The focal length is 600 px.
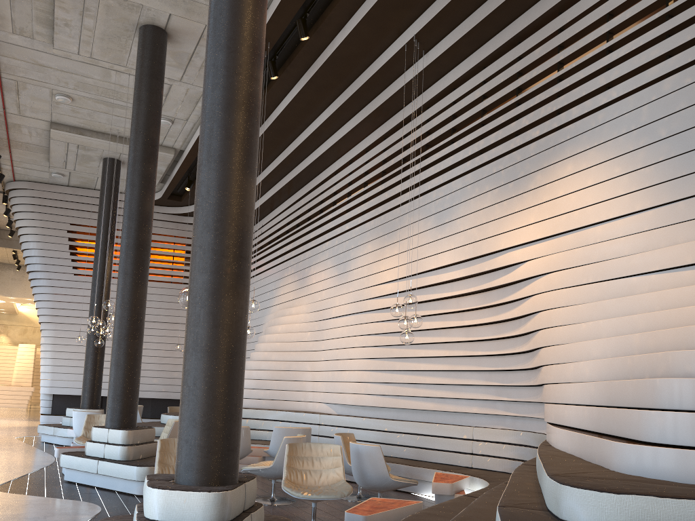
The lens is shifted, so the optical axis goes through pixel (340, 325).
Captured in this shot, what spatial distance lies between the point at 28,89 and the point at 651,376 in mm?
10565

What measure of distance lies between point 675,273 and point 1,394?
89.0 feet

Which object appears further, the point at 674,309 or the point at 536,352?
the point at 536,352

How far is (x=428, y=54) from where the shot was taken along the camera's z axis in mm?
7513

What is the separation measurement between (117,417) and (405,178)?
5010mm

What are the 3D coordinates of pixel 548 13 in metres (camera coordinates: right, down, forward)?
(2.13, -3.20, 6.14)

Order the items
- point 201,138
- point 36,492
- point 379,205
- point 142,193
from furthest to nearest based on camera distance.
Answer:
point 379,205 → point 142,193 → point 36,492 → point 201,138

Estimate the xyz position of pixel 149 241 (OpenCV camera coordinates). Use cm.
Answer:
(-248, -108, 777)

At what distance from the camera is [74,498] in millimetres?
6552

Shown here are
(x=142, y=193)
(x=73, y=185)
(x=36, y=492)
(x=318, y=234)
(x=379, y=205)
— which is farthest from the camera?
(x=73, y=185)

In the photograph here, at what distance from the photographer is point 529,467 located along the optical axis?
4.94 meters

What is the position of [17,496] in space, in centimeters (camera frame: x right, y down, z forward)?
(-348, 185, 645)

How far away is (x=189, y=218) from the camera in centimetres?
1600

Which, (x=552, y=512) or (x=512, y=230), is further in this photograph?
(x=512, y=230)

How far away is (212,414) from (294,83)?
7100 mm

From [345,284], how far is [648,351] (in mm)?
6054

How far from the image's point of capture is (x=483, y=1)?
21.4 ft

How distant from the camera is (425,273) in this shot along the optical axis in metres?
7.83

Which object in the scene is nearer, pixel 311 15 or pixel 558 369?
pixel 558 369

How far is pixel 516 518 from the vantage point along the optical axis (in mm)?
2780

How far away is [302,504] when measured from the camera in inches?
267

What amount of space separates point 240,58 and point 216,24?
284 millimetres

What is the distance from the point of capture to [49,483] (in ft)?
24.3
